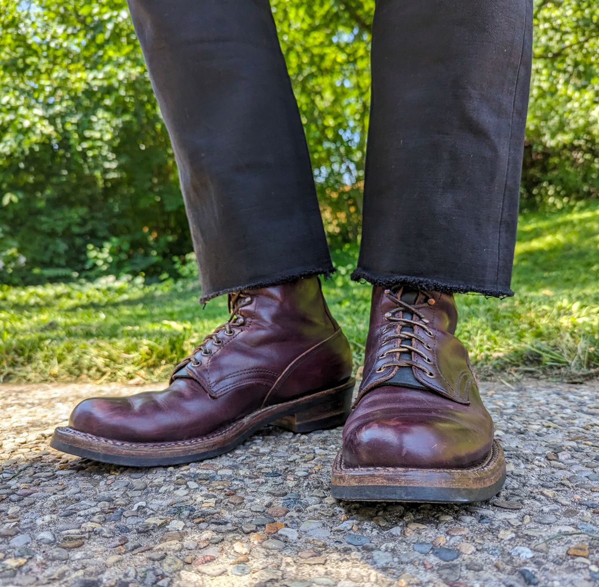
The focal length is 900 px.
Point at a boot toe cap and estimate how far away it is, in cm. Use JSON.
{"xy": [414, 435], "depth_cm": 69.7}
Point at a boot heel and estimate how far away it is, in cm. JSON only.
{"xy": [321, 411], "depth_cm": 90.7}
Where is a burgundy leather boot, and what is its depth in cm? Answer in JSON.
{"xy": [230, 385], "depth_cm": 84.7}
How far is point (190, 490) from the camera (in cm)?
76.1
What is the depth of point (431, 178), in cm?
76.9
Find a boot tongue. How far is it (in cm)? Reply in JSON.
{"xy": [406, 371], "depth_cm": 75.6}
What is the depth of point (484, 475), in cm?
69.8
